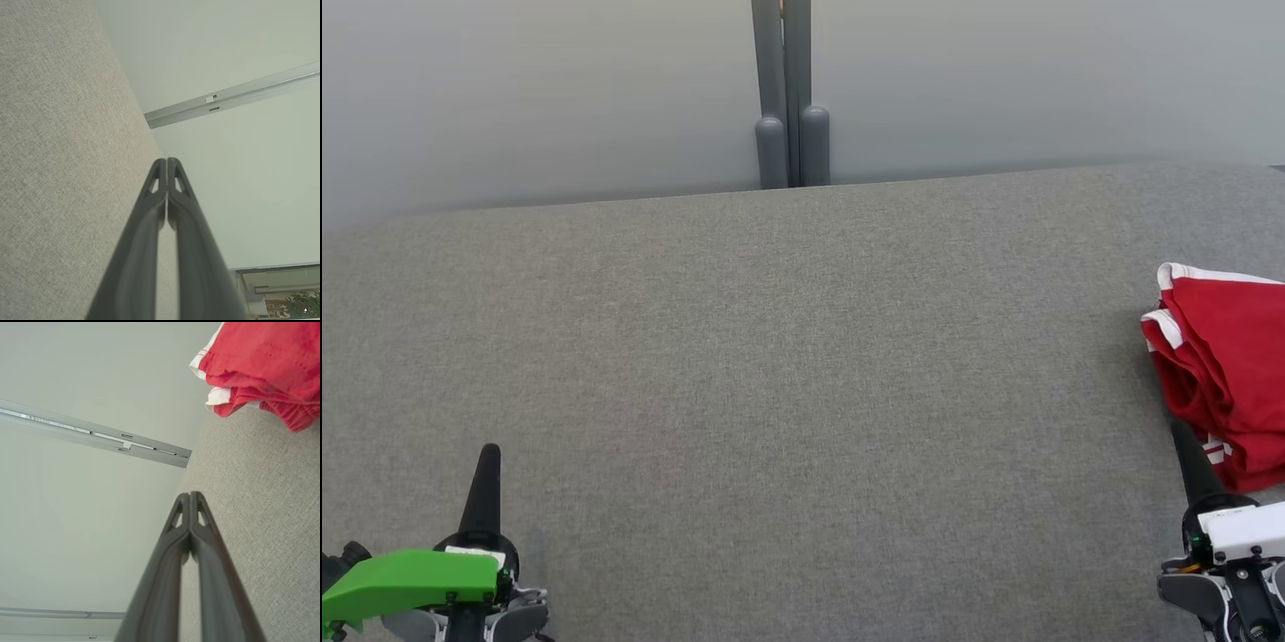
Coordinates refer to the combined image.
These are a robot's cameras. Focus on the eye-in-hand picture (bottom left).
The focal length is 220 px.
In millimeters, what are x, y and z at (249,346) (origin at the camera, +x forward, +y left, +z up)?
(127, -55, 83)

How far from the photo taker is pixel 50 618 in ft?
3.876

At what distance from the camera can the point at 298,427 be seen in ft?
0.428

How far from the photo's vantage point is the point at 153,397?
0.688 m

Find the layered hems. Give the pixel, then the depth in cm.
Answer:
(236, 395), 14.1 cm

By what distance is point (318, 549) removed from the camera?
0.132m

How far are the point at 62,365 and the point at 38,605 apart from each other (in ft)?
3.821

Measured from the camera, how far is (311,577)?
13.3 cm

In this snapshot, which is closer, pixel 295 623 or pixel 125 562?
pixel 295 623

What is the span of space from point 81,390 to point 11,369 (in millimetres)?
187

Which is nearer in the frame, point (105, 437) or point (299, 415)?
point (299, 415)

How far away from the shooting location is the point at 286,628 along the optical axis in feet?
0.470

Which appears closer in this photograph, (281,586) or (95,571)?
(281,586)

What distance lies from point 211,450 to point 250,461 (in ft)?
0.343

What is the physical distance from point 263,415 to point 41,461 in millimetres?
754

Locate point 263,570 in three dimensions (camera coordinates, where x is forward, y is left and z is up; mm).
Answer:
(173, -85, -74)

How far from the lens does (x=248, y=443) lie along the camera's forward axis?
0.227 meters

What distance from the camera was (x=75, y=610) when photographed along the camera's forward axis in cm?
122.3
